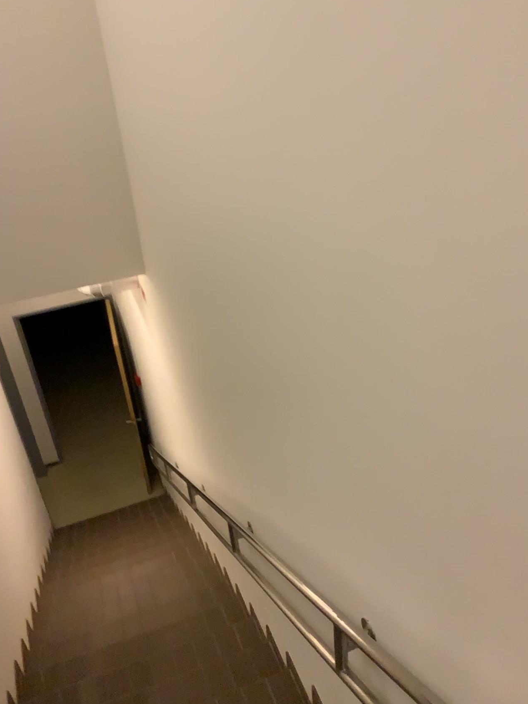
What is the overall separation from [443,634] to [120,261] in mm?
3089

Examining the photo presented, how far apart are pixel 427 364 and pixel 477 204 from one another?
30cm

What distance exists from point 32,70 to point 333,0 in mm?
2690

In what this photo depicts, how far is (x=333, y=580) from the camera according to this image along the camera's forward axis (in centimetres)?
183

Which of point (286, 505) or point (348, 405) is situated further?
point (286, 505)

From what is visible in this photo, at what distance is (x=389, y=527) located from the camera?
134 centimetres

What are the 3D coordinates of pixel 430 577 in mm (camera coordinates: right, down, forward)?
(302, 409, 1218)

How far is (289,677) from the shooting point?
2.80 m

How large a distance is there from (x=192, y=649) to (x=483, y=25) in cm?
314

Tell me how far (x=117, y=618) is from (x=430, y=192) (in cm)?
361

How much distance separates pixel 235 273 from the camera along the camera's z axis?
1992mm

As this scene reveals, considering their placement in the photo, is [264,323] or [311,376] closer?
[311,376]

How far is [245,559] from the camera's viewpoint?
3.05 m

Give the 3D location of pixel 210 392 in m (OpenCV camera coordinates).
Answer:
(-0.23, 0.17, 2.87)

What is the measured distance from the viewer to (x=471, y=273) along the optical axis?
84 centimetres

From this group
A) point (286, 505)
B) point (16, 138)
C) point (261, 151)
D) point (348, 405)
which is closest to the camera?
point (348, 405)

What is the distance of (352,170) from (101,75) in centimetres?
269

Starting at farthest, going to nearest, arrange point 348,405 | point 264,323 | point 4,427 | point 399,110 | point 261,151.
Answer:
point 4,427 > point 264,323 > point 261,151 > point 348,405 > point 399,110

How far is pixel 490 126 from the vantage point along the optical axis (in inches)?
28.6

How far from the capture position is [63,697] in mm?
3097

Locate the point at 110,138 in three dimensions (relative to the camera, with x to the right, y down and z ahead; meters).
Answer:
(-0.82, -1.13, 3.54)

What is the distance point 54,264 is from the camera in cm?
378

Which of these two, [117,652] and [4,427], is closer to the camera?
[117,652]
